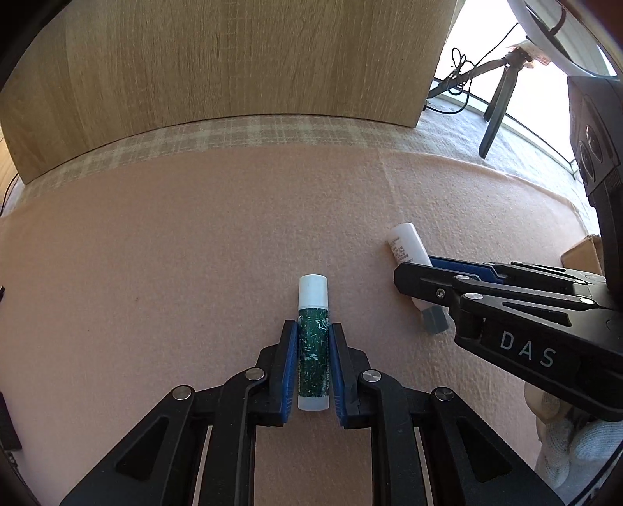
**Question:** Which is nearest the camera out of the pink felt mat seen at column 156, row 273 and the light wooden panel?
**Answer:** The pink felt mat

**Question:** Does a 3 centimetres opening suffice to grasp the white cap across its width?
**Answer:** Yes

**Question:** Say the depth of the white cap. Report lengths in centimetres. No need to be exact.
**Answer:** Approximately 12 centimetres

